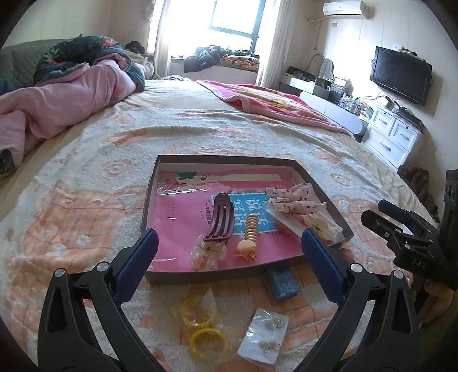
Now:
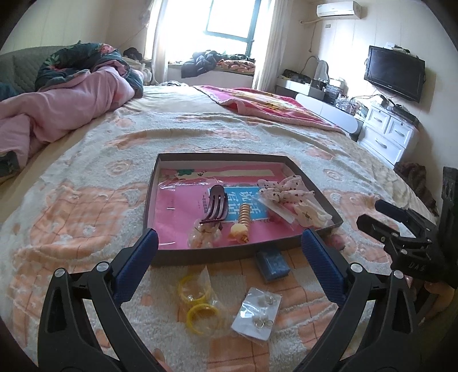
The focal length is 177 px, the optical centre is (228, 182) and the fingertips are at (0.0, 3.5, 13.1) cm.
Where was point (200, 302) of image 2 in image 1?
[204, 327]
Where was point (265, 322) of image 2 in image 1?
[272, 346]
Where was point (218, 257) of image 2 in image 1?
[224, 277]
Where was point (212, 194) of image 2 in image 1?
[216, 203]
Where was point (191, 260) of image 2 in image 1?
[193, 278]
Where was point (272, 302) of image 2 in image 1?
[280, 324]
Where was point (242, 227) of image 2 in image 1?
[249, 243]
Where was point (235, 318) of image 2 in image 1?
[241, 342]
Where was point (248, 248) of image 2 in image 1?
[256, 267]
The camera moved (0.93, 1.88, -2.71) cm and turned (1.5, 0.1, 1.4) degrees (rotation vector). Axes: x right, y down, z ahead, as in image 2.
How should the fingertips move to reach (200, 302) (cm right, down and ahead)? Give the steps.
Match in image 1: (204, 327)
Lens distortion: too large to triangulate
Estimated depth ≈ 14.8 cm
Right of the camera ≈ -2.8 cm
Down from the camera ≈ 12.2 cm
Offset = (right, down, depth) - fingertips = (-2.8, 12.2, 14.8) - (0.0, 3.5, 13.1) = (-2.8, 8.7, 1.7) cm
Between the fingers? no
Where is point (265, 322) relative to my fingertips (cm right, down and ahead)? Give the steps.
Match in image 1: (272, 346)
Lens distortion: too large to triangulate
Estimated depth ≈ 13.5 cm
Right of the camera ≈ 3.8 cm
Down from the camera ≈ 14.2 cm
Offset = (right, down, depth) - fingertips = (3.8, 14.2, 13.5) - (0.0, 3.5, 13.1) = (3.8, 10.7, 0.4) cm
Between the fingers? no
